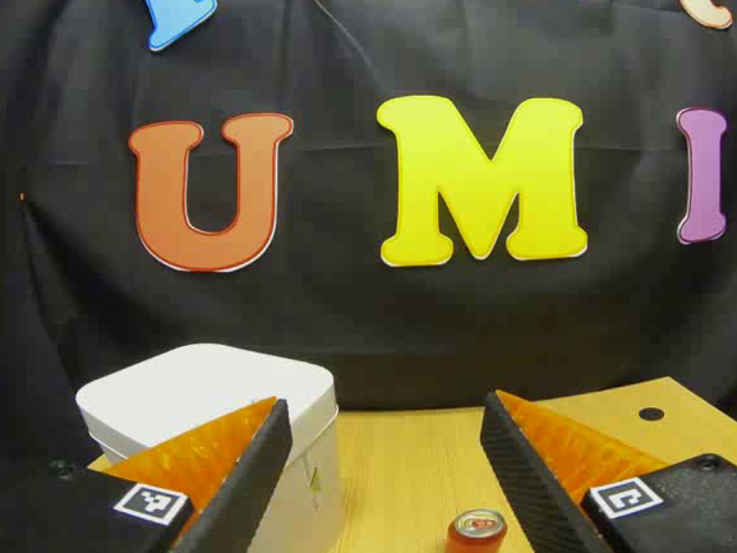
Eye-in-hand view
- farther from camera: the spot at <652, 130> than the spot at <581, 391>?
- No.
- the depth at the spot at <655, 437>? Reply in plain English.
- Close to 53.9 centimetres.
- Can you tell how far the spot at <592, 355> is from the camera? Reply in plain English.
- That's 68.4 centimetres.
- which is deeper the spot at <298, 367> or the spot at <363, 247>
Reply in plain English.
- It would be the spot at <363, 247>.
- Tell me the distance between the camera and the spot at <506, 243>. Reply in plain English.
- Its depth is about 62.7 centimetres.
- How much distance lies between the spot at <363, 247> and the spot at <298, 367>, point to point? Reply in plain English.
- Estimated: 29.6 centimetres.
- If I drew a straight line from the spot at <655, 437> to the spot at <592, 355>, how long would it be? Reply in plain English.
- Somewhere around 22.9 centimetres.
